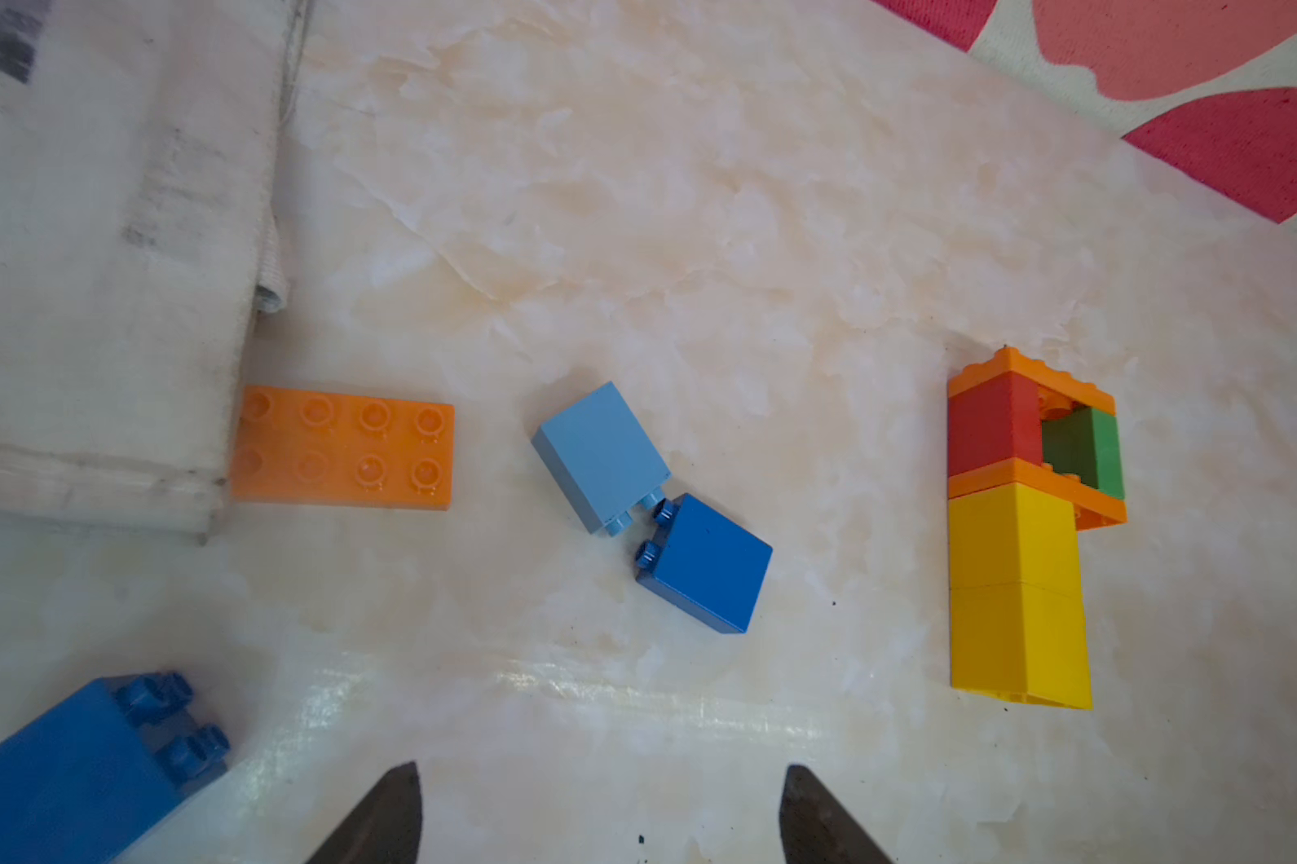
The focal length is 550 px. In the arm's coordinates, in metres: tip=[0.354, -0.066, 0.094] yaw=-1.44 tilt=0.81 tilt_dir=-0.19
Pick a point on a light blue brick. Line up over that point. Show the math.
Light blue brick: at (600, 452)
Spot straight below the gripper: (517, 727)
Offset right in the picture: about 0.022 m
Offset up in the picture: about 0.083 m
Picture right, in the arm's axes = (cos(yaw), sin(yaw)) = (cos(-1.44), sin(-1.44)) = (0.130, -0.991)
Picture up, in the arm's axes = (-sin(yaw), cos(yaw)) = (0.991, 0.130)
Move = offset right * picture right + offset up * picture up = 0.022 * (0.130, -0.991) + 0.083 * (0.991, 0.130) = (0.085, -0.011) m
New position = tip + move = (0.354, -0.066) + (0.085, -0.011) = (0.439, -0.077) m
Length of the move = sqrt(0.085^2 + (-0.011)^2) = 0.086 m
Lined up already (within 0.02 m)? 0.086 >= 0.02, so no
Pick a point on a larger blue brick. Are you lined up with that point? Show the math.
Larger blue brick: at (41, 814)
Spot straight below the gripper: (517, 727)
Offset right in the picture: about -0.104 m
Offset up in the picture: about -0.010 m
Picture right, in the arm's axes = (cos(yaw), sin(yaw)) = (cos(-1.44), sin(-1.44)) = (0.130, -0.991)
Picture up, in the arm's axes = (-sin(yaw), cos(yaw)) = (0.991, 0.130)
Move = offset right * picture right + offset up * picture up = -0.104 * (0.130, -0.991) + (-0.010) * (0.991, 0.130) = (-0.023, 0.102) m
New position = tip + move = (0.354, -0.066) + (-0.023, 0.102) = (0.331, 0.036) m
Length of the move = sqrt((-0.023)^2 + 0.102^2) = 0.105 m
Lined up (within 0.02 m)? 0.105 >= 0.02, so no
